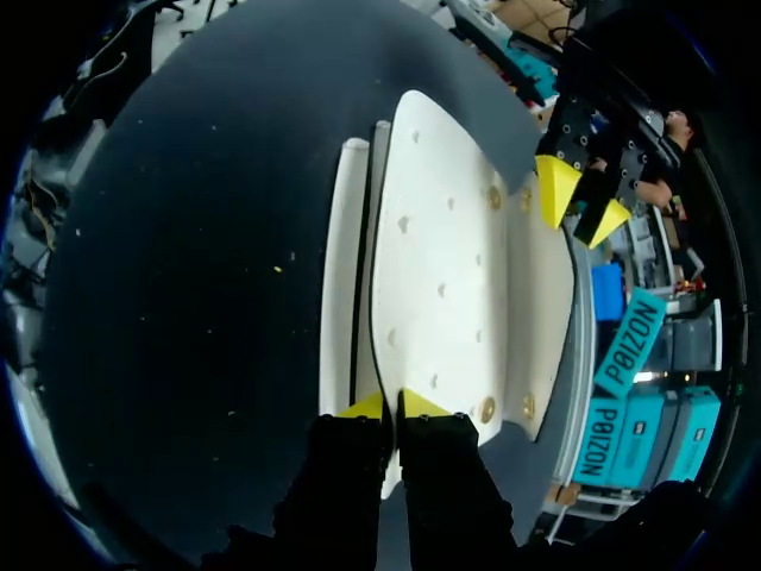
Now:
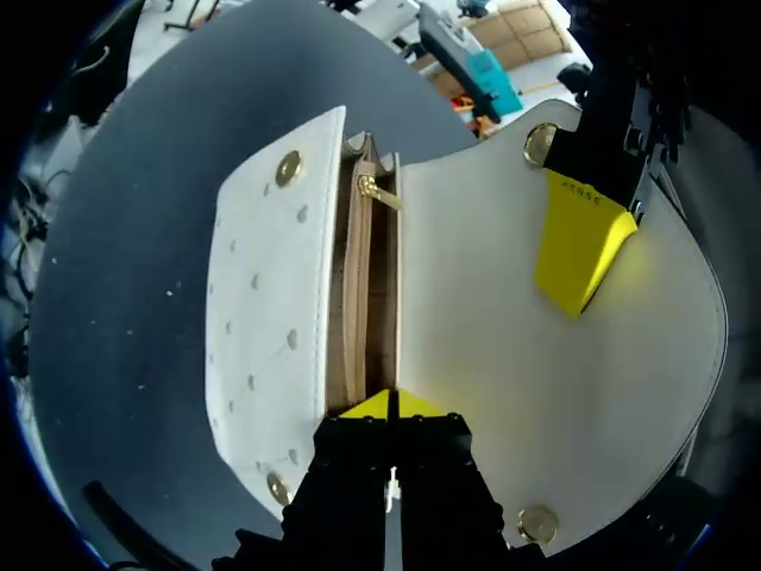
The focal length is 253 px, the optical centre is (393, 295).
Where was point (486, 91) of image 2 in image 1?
[528, 74]
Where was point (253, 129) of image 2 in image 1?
[359, 84]
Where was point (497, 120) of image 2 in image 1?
[542, 103]
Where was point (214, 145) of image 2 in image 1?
[318, 94]
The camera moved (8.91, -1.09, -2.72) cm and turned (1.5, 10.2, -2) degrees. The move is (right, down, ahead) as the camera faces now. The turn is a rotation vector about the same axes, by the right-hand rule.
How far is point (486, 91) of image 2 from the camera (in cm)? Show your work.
In image 1: (528, 74)
Lens distortion: too large to triangulate
Depth: about 90.7 cm
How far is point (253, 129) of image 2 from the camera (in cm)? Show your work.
In image 1: (359, 84)
Lens distortion: too large to triangulate
Depth: about 18.4 cm
